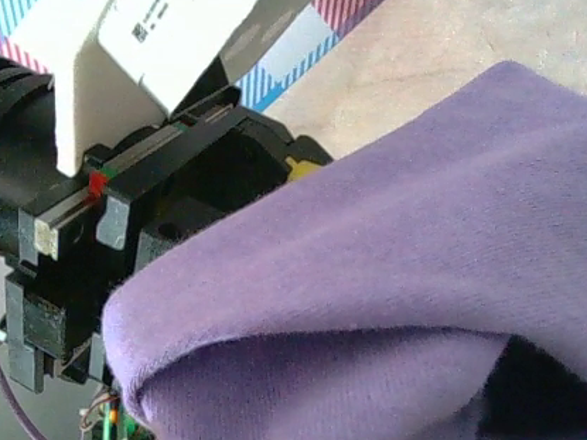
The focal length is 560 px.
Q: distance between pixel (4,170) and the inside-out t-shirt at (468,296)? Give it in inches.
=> ~5.2 in.
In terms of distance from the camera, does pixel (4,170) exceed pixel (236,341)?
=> Yes.
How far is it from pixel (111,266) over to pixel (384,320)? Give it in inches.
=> ~3.4 in.
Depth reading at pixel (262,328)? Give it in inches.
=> ~2.4 in.
